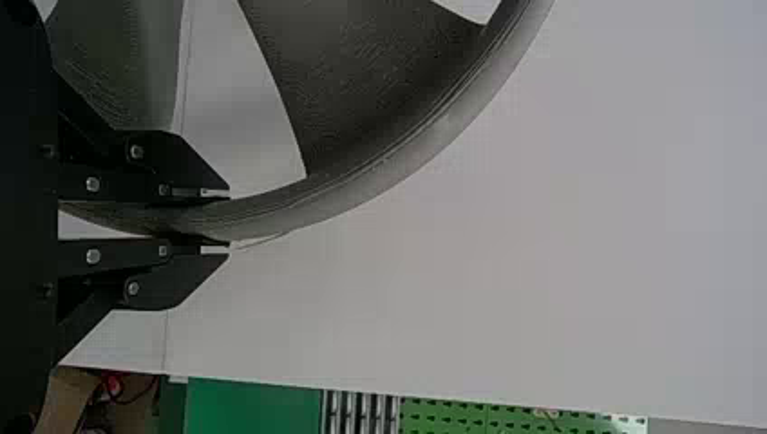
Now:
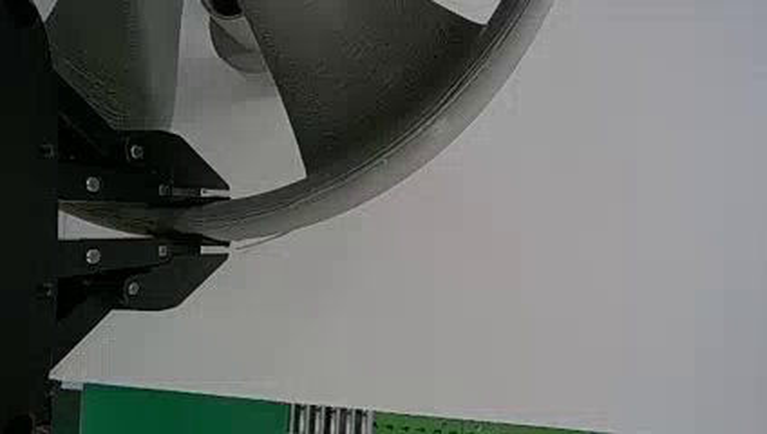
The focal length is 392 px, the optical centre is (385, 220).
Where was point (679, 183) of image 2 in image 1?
[711, 199]
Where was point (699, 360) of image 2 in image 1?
[733, 353]
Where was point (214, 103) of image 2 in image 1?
hidden
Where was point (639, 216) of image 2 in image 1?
[676, 227]
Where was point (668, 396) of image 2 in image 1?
[707, 385]
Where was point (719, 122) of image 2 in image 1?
[744, 146]
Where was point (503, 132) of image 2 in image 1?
[558, 157]
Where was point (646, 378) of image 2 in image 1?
[687, 369]
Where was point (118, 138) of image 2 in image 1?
on the gripper
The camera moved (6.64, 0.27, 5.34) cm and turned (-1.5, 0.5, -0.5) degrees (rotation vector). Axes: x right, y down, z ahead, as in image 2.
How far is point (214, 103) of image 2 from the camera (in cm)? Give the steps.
In image 1: hidden, so can't triangulate
Estimated depth ≈ 34.0 cm
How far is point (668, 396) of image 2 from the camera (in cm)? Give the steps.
In image 1: (707, 385)
Lens distortion: small
With the camera's turn undone = (707, 385) rotated by (1.5, -0.5, 0.5) degrees = (697, 375)
Disparity in x = 697 − 668 = 29 px
Pixels from centre = 697 − 385 = 312 px
Depth = (focal length × move right − pixels from centre × move ahead) / disparity = (392 × 6.64 − 312 × 5.34) / 29 = (2602.88 − 1666.08) / 29 = 936.8 / 29 = 32.3 cm
